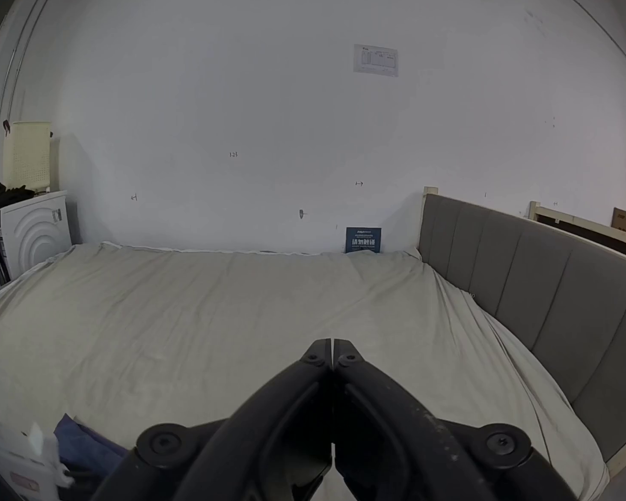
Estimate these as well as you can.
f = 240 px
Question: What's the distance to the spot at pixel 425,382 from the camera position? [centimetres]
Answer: 39.5 cm

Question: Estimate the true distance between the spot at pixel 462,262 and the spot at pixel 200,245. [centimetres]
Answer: 120.9 cm

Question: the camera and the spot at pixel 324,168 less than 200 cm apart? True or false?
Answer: true

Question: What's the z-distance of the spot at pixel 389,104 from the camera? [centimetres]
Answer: 98.4 cm

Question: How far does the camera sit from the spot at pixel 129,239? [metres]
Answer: 1.216 m

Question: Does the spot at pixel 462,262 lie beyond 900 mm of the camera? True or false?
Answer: false

